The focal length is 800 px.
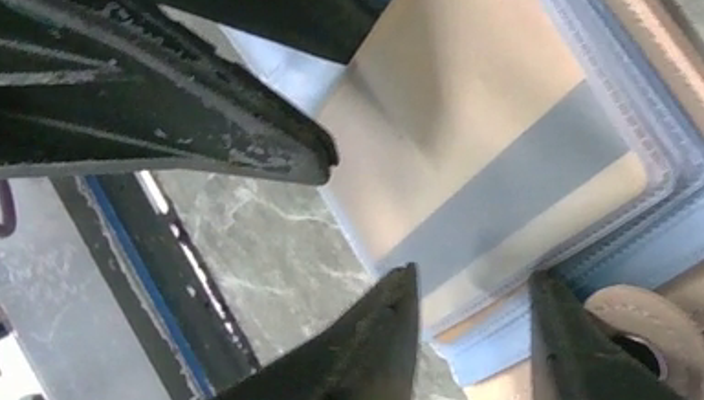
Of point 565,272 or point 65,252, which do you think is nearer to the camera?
point 565,272

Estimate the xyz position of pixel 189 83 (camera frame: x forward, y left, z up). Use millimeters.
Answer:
(136, 25, 19)

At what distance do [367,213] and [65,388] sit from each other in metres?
0.554

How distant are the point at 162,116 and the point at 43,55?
21 mm

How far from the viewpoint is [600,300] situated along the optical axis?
0.134 m

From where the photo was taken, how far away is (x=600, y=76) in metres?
0.119

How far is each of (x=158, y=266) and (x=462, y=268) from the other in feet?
0.728

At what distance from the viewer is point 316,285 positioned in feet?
0.807

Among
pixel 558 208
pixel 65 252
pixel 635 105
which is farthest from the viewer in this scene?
pixel 65 252

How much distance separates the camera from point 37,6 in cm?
12.6

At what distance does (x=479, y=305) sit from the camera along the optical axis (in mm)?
168

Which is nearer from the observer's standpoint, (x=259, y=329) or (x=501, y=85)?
(x=501, y=85)

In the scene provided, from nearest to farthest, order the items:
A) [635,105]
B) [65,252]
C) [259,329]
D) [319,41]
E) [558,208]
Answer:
[635,105] < [558,208] < [319,41] < [259,329] < [65,252]

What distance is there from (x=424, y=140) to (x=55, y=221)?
347mm

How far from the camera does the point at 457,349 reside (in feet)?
0.599

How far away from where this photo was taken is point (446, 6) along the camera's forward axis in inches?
5.58

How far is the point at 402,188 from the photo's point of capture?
0.566 feet

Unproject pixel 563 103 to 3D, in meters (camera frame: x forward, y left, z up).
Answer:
(0.127, -0.035, 0.016)

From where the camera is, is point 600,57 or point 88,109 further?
point 88,109

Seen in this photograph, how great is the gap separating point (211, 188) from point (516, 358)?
0.466 ft

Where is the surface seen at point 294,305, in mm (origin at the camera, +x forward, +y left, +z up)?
(264, 17, -34)

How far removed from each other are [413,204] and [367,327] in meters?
0.065

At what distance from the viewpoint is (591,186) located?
0.128 meters
